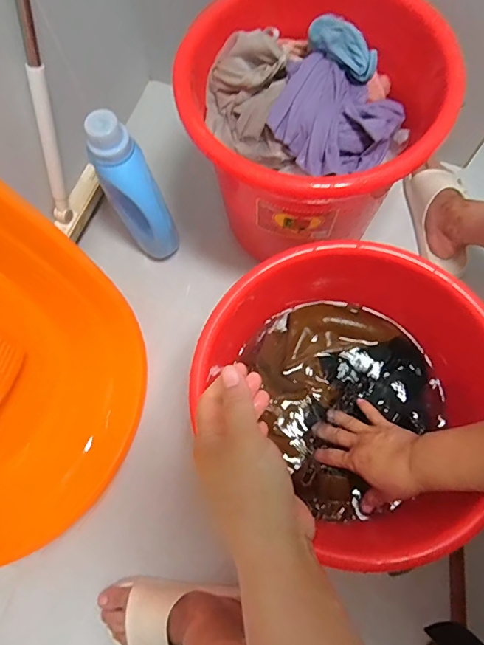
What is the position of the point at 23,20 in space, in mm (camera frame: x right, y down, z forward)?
(-281, -390, 570)

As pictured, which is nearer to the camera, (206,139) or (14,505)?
(206,139)

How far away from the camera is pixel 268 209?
2.016 ft

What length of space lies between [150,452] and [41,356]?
0.799 ft

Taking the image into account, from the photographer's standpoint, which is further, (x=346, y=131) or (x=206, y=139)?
(x=346, y=131)

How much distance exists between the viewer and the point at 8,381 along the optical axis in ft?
2.096

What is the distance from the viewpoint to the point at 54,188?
30.03 inches

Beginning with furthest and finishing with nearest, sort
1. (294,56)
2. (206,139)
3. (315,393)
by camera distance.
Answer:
(294,56), (315,393), (206,139)

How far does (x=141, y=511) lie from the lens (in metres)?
0.724

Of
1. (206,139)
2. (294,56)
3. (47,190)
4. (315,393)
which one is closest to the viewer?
(206,139)

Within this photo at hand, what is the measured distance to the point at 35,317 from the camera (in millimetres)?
685

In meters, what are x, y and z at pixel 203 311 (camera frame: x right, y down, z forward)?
(-0.075, -0.021, 0.859)

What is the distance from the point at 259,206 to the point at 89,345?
353 mm

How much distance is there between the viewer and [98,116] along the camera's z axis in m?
0.598

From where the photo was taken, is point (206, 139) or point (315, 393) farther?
point (315, 393)

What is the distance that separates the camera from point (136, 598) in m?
0.617

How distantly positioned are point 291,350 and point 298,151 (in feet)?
0.898

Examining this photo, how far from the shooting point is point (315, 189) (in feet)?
1.681

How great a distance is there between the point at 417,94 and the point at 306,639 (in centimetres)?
66.1

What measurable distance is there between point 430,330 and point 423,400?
3.65 inches

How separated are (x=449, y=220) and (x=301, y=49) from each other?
14.56 inches

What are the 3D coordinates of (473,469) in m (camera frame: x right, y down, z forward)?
(0.202, 0.128, 0.386)

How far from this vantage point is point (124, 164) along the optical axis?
64.4 cm
